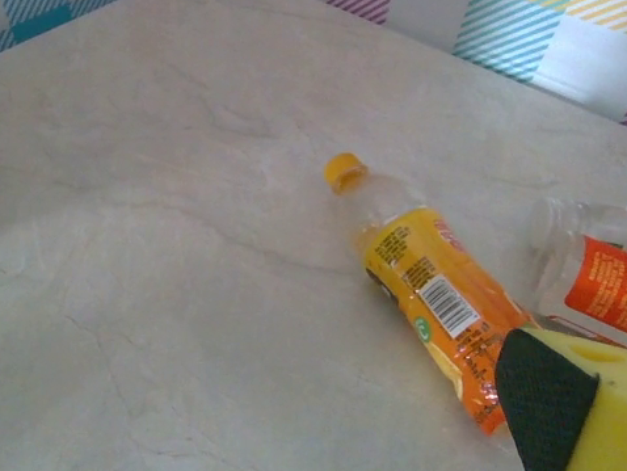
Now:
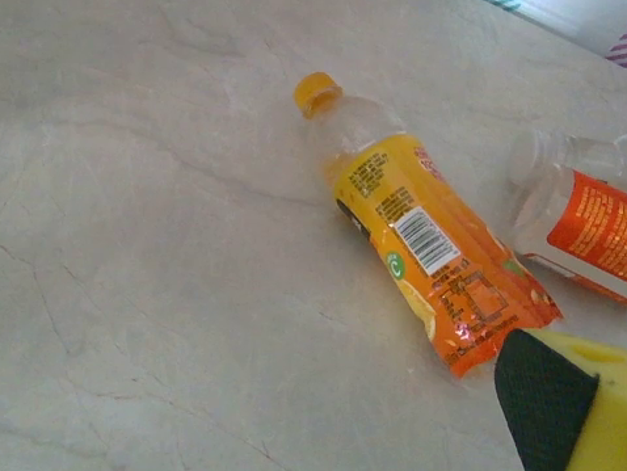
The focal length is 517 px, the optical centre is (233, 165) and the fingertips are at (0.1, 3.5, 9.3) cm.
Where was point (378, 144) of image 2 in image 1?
[400, 218]
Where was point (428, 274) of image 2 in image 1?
[452, 337]
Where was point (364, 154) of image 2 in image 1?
[388, 227]
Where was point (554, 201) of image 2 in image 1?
[568, 266]
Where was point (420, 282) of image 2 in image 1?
[446, 345]
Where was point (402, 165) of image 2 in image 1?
[423, 237]
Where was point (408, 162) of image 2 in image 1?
[429, 233]
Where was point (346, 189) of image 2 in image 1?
[374, 259]
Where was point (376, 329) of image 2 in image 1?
[410, 389]
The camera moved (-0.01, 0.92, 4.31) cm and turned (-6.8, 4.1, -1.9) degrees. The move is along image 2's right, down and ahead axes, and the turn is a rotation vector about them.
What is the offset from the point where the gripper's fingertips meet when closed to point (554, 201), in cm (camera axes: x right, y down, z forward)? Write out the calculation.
In image 1: (568, 266)
Lens distortion: small
Corrected for the turn = (568, 266) rotated by (6.8, -4.1, 1.9) degrees = (510, 210)
Disparity in x = 510 - 554 = -44 px
Pixels from centre = 510 - 233 = 277 px
Depth = (focal length · move right - pixels from centre · move ahead) / disparity = (517 · (-0.01) - 277 · 4.31) / (-44) = (-5.17 - 1193.87) / (-44) = -1199.04 / (-44) = 27.3 cm
Right of the camera = (x - centre x) · depth / focal length = (554 - 233) · 27.3 / 517 = 17.0 cm
Down from the camera = (y - centre y) · depth / focal length = (201 - 165) · 27.3 / 517 = 1.9 cm
From the fingertips = (right, down, depth) - fingertips = (17.0, 1.9, 27.3) - (0.1, 3.5, 9.3) = (16.9, -1.6, 18.0) cm
Between the fingers? no
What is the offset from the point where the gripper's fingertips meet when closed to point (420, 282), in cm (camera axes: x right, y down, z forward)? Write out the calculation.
In image 1: (446, 345)
Lens distortion: small
Corrected for the turn = (446, 345) rotated by (6.8, -4.1, 1.9) degrees = (393, 281)
Disparity in x = 393 - 420 = -27 px
Pixels from centre = 393 - 233 = 160 px
Depth = (focal length · move right - pixels from centre · move ahead) / disparity = (517 · (-0.01) - 160 · 4.31) / (-27) = (-5.17 - 689.6) / (-27) = -694.77 / (-27) = 25.7 cm
Right of the camera = (x - centre x) · depth / focal length = (420 - 233) · 25.7 / 517 = 9.3 cm
Down from the camera = (y - centre y) · depth / focal length = (282 - 165) · 25.7 / 517 = 5.8 cm
From the fingertips = (right, down, depth) - fingertips = (9.3, 5.8, 25.7) - (0.1, 3.5, 9.3) = (9.2, 2.3, 16.4) cm
Between the fingers? no
